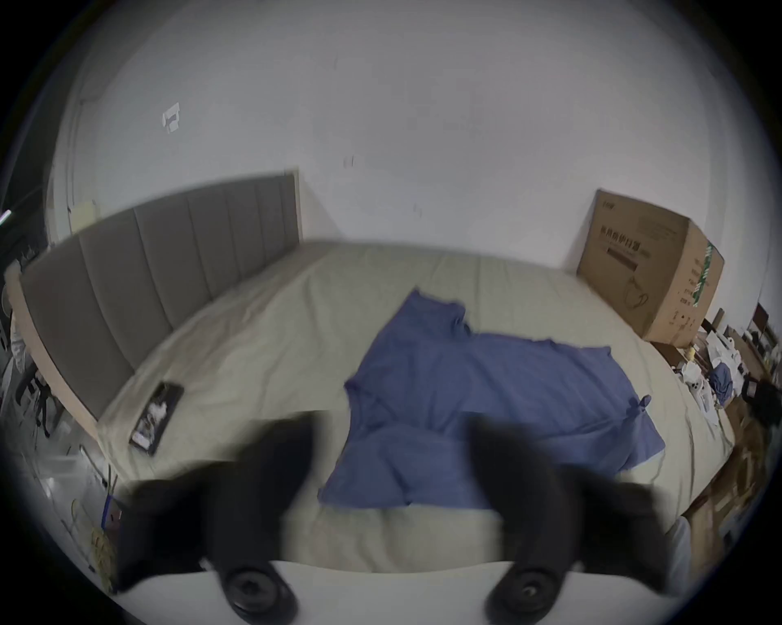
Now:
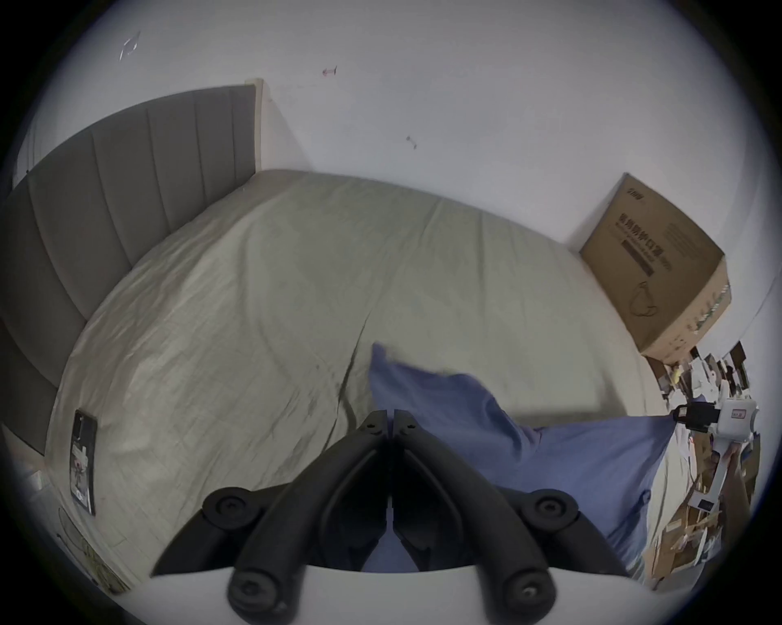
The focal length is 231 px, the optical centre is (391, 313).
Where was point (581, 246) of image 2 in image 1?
[576, 266]
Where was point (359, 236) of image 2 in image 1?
[386, 280]
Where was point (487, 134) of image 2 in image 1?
[473, 191]
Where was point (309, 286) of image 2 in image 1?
[356, 309]
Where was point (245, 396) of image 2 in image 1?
[319, 363]
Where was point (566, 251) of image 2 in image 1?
[561, 273]
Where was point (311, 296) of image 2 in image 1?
[358, 314]
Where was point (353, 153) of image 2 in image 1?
[375, 223]
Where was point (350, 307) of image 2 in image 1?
[384, 318]
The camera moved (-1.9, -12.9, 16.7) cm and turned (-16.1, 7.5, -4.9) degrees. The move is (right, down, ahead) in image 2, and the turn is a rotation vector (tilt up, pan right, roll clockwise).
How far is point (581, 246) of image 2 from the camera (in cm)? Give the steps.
In image 1: (576, 266)
Lens distortion: too large to triangulate
Depth: about 86.4 cm
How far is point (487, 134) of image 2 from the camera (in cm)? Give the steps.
In image 1: (473, 191)
Lens distortion: too large to triangulate
Depth: about 60.5 cm
